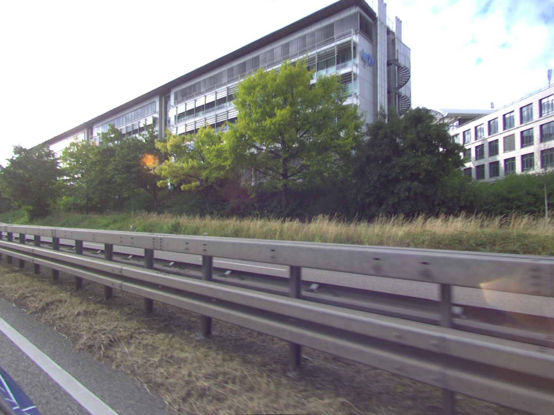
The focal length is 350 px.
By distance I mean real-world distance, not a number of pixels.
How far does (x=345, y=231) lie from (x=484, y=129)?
5276cm

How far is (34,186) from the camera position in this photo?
4992 centimetres

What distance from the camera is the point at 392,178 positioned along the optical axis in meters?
23.3

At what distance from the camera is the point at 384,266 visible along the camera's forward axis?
1123 centimetres

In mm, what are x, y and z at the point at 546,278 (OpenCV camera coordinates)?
(6976, 1783, 8987)

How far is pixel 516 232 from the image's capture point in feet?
44.2

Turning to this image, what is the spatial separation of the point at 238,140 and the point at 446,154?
1438 centimetres

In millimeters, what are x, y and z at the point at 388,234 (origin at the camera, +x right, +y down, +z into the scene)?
(5208, 1241, 16203)

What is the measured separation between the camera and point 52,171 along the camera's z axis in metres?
51.7

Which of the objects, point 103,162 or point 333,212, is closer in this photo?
point 333,212

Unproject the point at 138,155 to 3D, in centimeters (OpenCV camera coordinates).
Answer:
(-1673, -606, 4152)

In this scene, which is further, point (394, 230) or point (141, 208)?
point (141, 208)

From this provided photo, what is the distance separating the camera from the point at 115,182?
46.8 m

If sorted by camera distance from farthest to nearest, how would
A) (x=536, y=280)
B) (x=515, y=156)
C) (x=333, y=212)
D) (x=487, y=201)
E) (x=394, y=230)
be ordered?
(x=515, y=156)
(x=333, y=212)
(x=487, y=201)
(x=394, y=230)
(x=536, y=280)

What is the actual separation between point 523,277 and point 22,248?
479 inches

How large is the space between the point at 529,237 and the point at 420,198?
9.37 m

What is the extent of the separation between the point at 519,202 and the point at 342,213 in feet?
36.9

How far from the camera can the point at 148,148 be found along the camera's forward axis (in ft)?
129

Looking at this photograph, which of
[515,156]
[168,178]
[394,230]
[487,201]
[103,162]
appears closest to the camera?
[394,230]

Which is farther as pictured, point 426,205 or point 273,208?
point 273,208

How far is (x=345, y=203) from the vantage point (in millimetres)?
27101

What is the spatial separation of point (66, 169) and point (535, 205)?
59455 mm

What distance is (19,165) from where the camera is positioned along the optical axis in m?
50.3
